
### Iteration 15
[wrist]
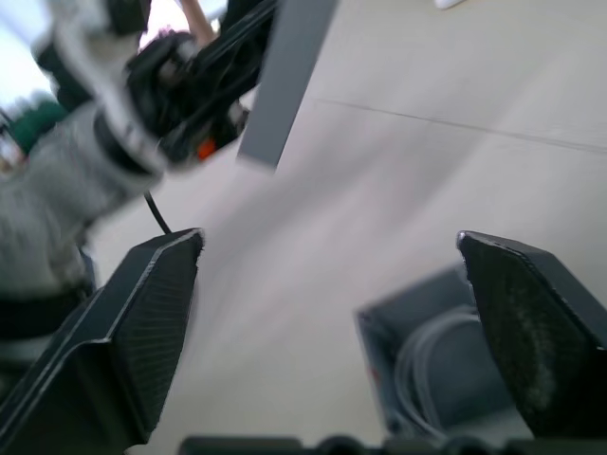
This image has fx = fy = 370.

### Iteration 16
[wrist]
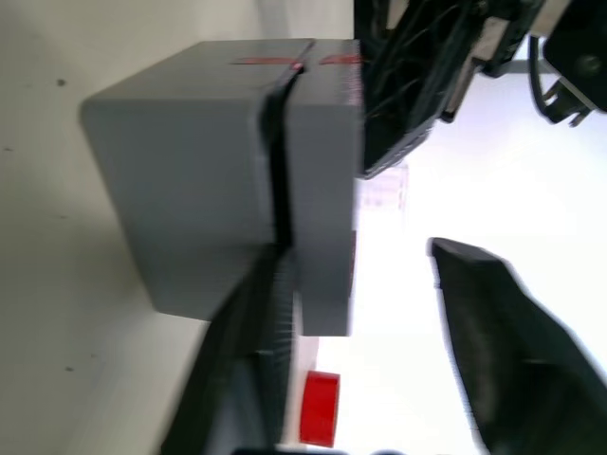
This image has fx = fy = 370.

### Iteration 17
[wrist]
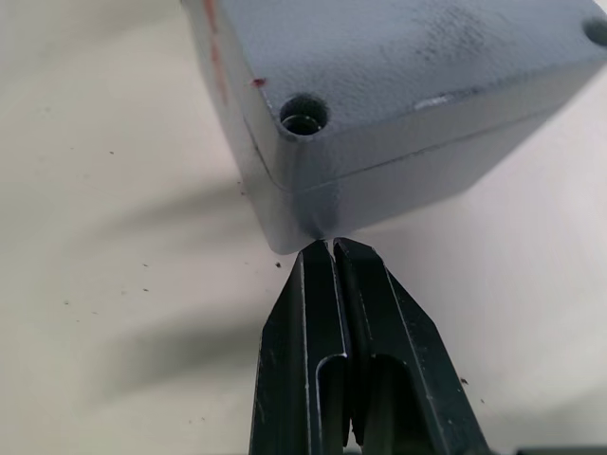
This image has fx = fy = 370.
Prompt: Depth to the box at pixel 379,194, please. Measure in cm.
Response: I'd estimate 9 centimetres.

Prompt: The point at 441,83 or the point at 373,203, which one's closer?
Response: Should be the point at 441,83.

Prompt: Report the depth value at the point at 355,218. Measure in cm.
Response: It's about 10 centimetres away.

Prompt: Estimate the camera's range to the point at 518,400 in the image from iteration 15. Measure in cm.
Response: Estimated at 7 centimetres.

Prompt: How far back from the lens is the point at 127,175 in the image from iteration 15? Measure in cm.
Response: That's 22 centimetres.

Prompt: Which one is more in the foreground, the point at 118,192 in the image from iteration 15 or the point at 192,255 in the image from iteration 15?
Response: That's the point at 192,255 in the image from iteration 15.

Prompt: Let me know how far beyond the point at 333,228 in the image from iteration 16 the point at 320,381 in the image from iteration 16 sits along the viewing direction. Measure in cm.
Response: By about 37 centimetres.

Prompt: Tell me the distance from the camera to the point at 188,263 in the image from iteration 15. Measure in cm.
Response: Somewhere near 9 centimetres.

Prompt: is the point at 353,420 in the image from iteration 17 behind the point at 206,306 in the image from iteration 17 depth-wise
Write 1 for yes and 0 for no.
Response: 0

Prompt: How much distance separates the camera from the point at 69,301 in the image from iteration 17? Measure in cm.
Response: The depth is 10 centimetres.

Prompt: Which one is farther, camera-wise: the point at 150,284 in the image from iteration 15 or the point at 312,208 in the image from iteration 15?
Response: Farther: the point at 312,208 in the image from iteration 15

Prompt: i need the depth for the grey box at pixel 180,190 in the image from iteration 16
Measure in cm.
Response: Estimated at 9 centimetres.

